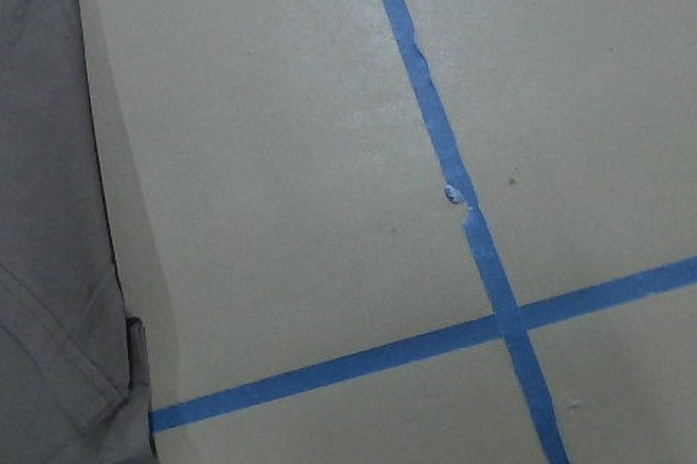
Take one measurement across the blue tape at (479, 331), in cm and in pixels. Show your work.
Physical span ≈ 15.7 cm
Opposite edges: (152, 421), (497, 326)
Apparent span = √((497 - 152)² + (421 - 326)²) = 358 px
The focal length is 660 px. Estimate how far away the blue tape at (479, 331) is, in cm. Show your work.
Distance = focal length · physical span / apparent span = 660 · 15.7 / 358 = 28.9 cm
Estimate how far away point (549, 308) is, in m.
0.277
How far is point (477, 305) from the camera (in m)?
0.284
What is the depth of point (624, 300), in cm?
27.1
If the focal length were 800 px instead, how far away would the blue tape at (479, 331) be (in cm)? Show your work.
Distance = focal length · physical span / apparent span = 800 · 15.7 / 358 = 35.1 cm
